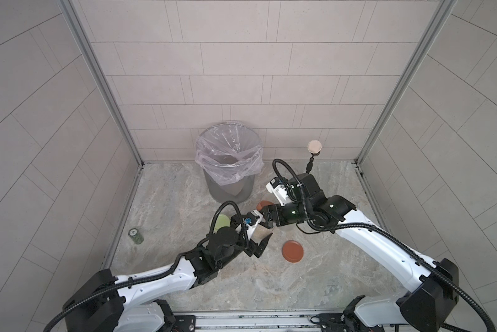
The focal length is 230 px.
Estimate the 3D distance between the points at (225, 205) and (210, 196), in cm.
52.4
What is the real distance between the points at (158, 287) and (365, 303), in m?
0.540
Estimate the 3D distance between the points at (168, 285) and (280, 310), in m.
0.463
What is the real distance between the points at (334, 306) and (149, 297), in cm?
62.5
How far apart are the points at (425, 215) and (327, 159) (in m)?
0.529
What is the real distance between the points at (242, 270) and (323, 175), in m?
0.637
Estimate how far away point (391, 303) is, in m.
0.532
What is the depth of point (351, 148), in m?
1.201
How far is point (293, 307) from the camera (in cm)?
78.8
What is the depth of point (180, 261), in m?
0.565
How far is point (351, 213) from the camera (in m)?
0.529
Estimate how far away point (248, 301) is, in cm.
79.7
